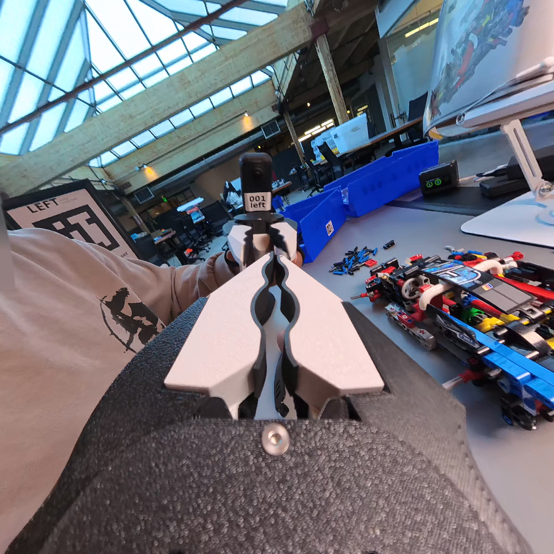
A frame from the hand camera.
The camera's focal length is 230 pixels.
In the comparison between pixel x=32, y=164 and the white stand located at x=509, y=222, the closer to the camera is the white stand located at x=509, y=222.
Pixel x=307, y=249 has a depth from the camera of 1.7 feet.
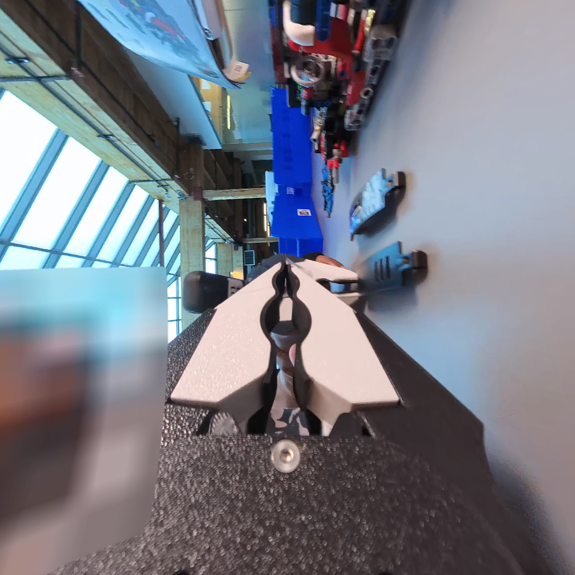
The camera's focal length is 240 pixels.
In the comparison between the open instruction booklet located at x=161, y=34 and pixel x=502, y=432, the closer to the camera is pixel x=502, y=432.
Pixel x=89, y=169 has a depth from the camera of 14.7 feet.
